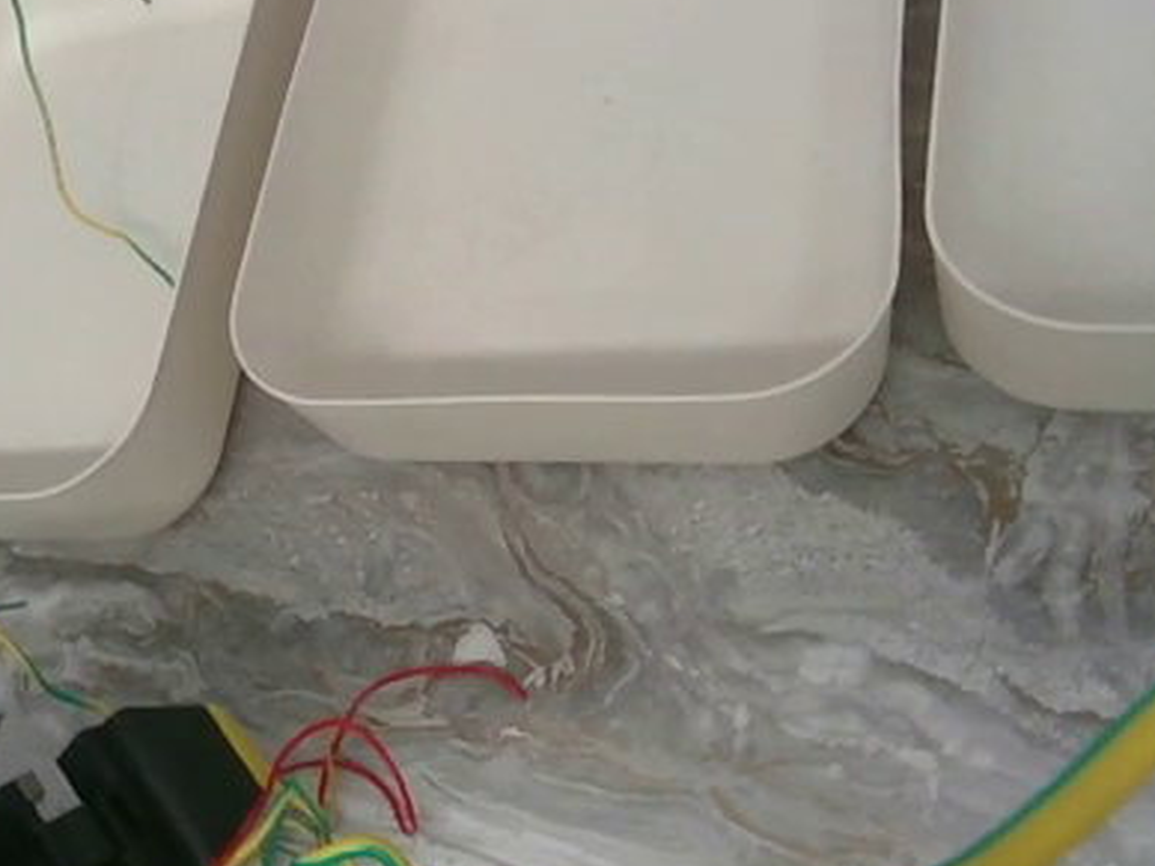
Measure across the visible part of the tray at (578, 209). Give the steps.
True size ≈ 25.7 cm
Opposite edges: (288, 115), (898, 126)
Apparent size = √((898 - 288)² + (126 - 115)²) = 610 px
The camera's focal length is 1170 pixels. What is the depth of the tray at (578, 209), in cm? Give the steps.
Depth = focal length × true size / apparent size = 1170 × 25.7 / 610 = 49.3 cm
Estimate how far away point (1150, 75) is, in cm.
45.1
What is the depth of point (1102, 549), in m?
0.394
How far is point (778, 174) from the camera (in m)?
0.493
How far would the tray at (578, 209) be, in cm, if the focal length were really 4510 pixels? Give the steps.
Depth = focal length × true size / apparent size = 4510 × 25.7 / 610 = 190.0 cm
